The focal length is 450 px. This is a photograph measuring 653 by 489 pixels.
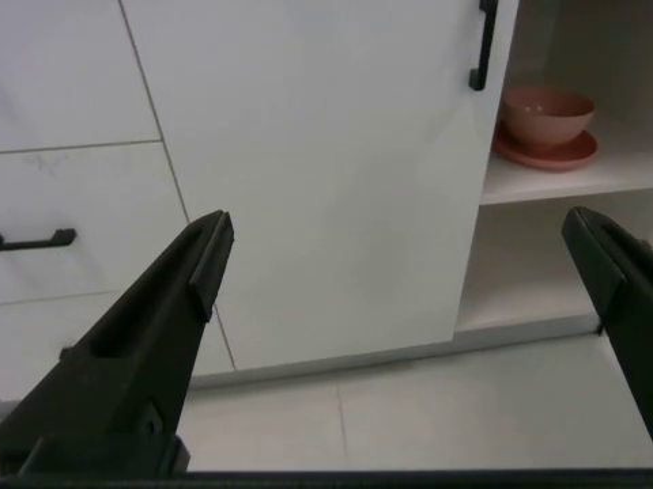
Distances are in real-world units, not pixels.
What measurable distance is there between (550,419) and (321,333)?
17.41 inches

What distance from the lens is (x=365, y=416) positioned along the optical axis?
779 millimetres

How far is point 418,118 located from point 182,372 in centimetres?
46.8

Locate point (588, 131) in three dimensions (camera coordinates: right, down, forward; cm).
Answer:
(47.1, -20.4, 75.7)

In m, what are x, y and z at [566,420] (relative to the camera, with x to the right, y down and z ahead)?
(0.430, 0.316, 0.749)

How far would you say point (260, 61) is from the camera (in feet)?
1.520

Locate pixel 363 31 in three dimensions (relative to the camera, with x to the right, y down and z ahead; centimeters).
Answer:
(3.9, -21.6, 45.3)

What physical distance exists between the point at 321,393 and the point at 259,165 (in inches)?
18.47

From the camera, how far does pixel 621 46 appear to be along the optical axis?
74.8 cm

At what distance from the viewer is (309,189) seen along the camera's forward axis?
55.6 centimetres

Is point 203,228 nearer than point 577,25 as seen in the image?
Yes

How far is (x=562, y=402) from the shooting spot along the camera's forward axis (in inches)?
30.53

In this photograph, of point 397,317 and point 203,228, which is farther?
point 397,317

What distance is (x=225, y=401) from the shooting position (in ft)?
2.671

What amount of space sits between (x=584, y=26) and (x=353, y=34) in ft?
2.140

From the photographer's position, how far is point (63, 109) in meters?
0.481

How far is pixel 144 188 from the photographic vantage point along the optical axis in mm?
539

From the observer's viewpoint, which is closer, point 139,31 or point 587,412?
point 139,31

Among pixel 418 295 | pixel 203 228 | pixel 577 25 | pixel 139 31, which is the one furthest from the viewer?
pixel 577 25

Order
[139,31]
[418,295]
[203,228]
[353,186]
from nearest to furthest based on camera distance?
[203,228] < [139,31] < [353,186] < [418,295]

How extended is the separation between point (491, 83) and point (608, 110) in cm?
46.6

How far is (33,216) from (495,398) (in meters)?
0.764

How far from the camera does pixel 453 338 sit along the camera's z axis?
2.748ft
